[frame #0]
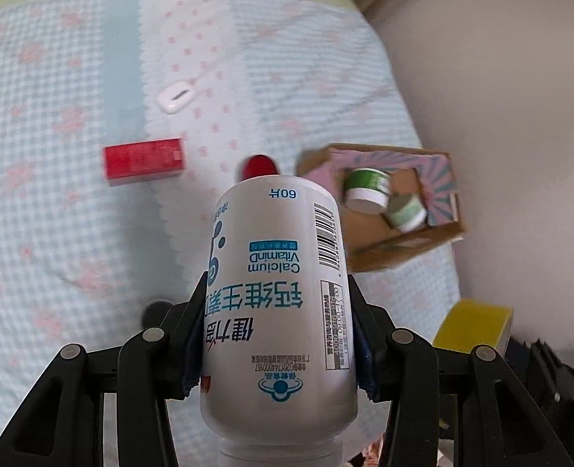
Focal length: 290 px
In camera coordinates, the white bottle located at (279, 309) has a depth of 81 millimeters.
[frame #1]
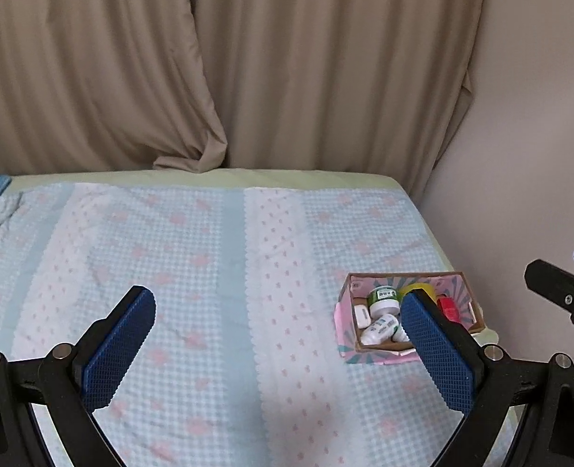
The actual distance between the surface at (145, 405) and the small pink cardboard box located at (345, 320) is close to 430 millimeters.
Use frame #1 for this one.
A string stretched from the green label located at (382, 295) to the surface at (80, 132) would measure 1024 millimeters.
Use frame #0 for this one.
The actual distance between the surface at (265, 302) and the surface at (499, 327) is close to 166 millimeters.
